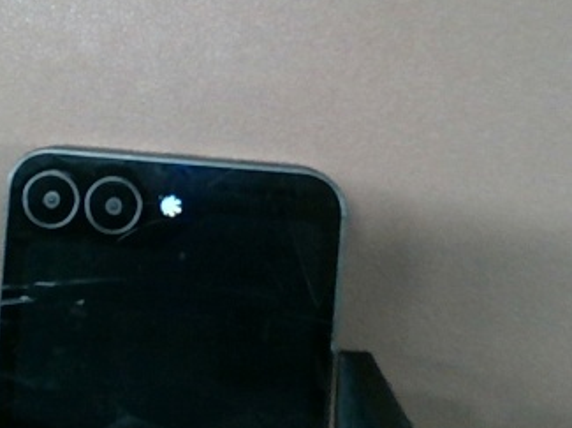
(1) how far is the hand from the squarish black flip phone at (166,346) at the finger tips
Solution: Around 2.5 centimeters, I'd say.
